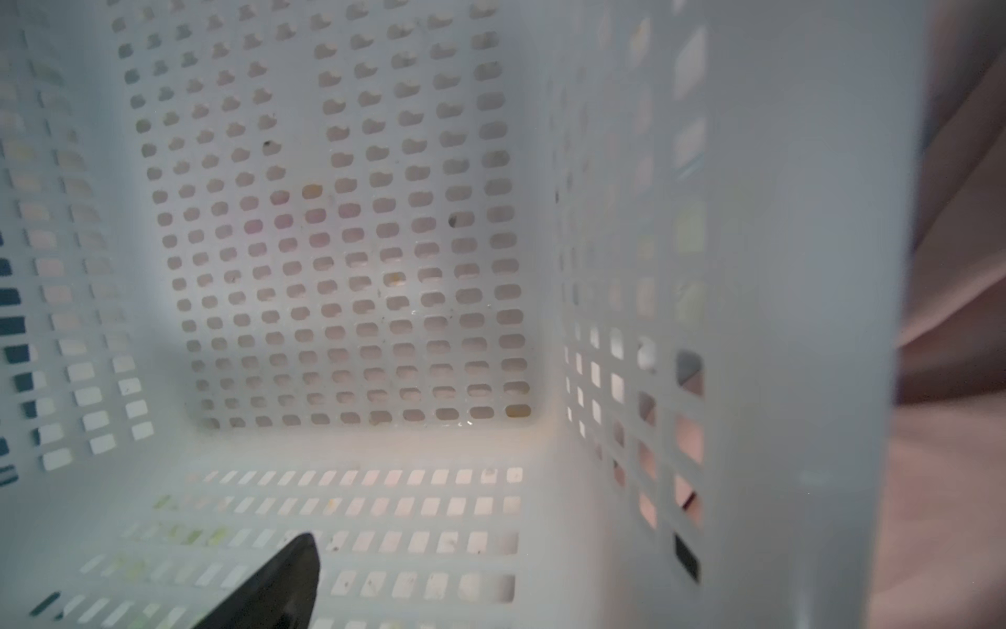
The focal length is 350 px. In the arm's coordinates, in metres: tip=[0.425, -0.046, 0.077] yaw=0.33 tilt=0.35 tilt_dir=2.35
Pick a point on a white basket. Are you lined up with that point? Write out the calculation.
White basket: at (385, 239)
Spot straight below the gripper: (512, 427)
Error right in the picture: about -0.056 m
Error up in the picture: about 0.083 m
Picture right, in the arm's axes = (cos(yaw), sin(yaw)) = (cos(0.33), sin(0.33)) = (0.946, 0.324)
Picture up, in the arm's axes = (-sin(yaw), cos(yaw)) = (-0.324, 0.946)
Move = error right * picture right + error up * picture up = -0.056 * (0.946, 0.324) + 0.083 * (-0.324, 0.946) = (-0.080, 0.060) m
New position = tip + move = (0.425, -0.046) + (-0.080, 0.060) = (0.345, 0.014) m
Distance to move = sqrt((-0.080)^2 + 0.060^2) = 0.100 m
Lined up (within 0.02 m)? 0.100 >= 0.02, so no
